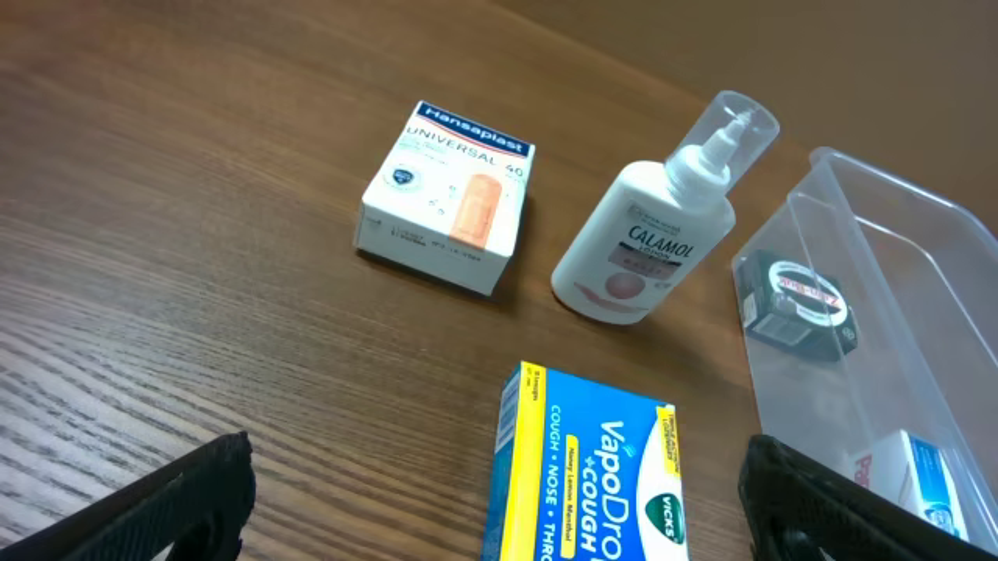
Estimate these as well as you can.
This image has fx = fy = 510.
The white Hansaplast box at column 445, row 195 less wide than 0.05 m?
No
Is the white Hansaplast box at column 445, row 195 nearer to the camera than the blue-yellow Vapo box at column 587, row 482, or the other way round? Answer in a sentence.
Comparing how far the blue-yellow Vapo box at column 587, row 482 and the white Hansaplast box at column 445, row 195 are from the camera, the nearer is the blue-yellow Vapo box.
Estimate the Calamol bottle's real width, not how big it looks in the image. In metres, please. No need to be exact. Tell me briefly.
The width of the Calamol bottle is 0.06 m.
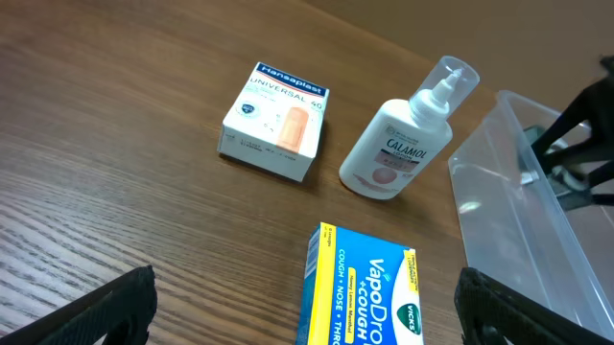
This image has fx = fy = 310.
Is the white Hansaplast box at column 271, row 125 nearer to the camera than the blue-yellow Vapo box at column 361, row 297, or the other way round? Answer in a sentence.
Comparing how far the blue-yellow Vapo box at column 361, row 297 and the white Hansaplast box at column 271, row 125 are from the camera, the nearer is the blue-yellow Vapo box.
